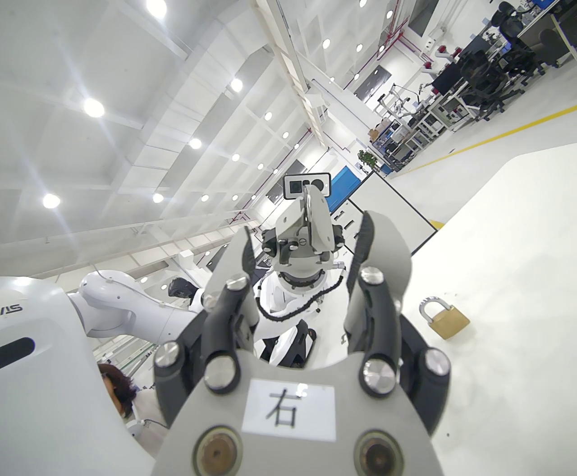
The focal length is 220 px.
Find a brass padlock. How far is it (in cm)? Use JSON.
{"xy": [443, 318], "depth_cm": 28.7}
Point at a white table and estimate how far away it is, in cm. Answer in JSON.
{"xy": [509, 252], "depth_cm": 30.5}
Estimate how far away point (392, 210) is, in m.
1.952
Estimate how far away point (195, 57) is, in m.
2.793
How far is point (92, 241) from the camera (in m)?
3.526
